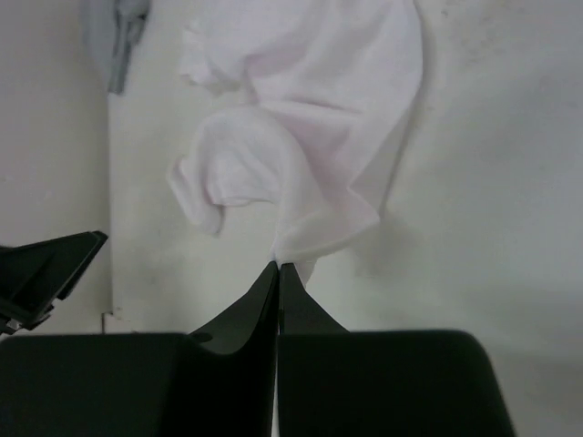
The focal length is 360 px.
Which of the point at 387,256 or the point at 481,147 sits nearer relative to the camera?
the point at 481,147

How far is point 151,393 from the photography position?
3.1 cm

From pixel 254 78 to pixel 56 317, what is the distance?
0.672 metres

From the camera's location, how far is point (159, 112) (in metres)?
0.556

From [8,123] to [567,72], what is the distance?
854mm

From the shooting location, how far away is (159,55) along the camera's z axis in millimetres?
553

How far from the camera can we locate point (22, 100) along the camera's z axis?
69.3 centimetres

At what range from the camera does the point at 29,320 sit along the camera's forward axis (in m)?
0.287

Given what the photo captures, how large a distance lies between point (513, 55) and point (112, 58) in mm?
742

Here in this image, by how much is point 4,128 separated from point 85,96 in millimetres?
165

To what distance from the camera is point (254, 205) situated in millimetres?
341

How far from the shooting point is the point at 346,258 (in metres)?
0.255

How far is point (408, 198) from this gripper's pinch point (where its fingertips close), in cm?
10.5

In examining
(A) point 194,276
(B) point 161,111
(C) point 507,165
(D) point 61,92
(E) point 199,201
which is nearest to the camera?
(C) point 507,165

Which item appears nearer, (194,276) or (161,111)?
(194,276)

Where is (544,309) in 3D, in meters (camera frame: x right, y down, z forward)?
(0.113, 0.039, 0.159)

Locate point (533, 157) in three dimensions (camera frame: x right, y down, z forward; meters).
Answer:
(0.111, -0.029, 0.164)

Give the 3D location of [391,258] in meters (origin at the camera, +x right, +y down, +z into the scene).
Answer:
(0.062, 0.023, 0.225)

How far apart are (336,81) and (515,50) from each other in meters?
0.106

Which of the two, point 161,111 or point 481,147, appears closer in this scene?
point 481,147

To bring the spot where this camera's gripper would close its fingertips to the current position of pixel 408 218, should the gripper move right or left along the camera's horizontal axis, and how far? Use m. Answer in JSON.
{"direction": "right", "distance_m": 0.074}

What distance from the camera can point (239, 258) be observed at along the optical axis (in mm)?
369

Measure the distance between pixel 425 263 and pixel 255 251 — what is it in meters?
0.179

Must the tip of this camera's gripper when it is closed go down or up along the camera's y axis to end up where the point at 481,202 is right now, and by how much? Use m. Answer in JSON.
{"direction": "up", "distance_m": 0.029}

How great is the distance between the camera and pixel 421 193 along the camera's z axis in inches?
8.22

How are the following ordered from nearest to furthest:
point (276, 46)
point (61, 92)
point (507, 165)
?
point (507, 165) < point (276, 46) < point (61, 92)

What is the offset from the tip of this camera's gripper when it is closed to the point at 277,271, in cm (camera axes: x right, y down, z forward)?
(-0.1, -0.1, -1.9)
